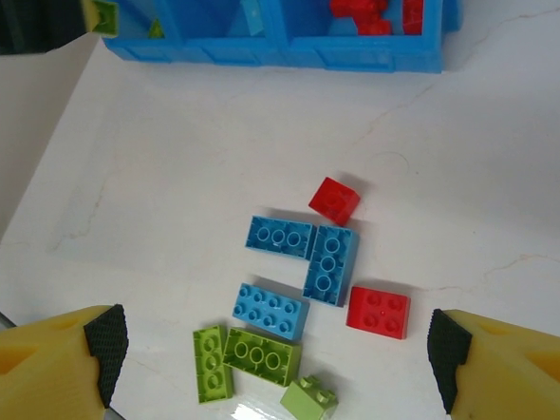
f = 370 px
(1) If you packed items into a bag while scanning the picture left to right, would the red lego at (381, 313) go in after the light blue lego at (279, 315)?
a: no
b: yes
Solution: b: yes
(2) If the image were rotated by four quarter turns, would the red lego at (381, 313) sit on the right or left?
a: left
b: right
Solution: b: right
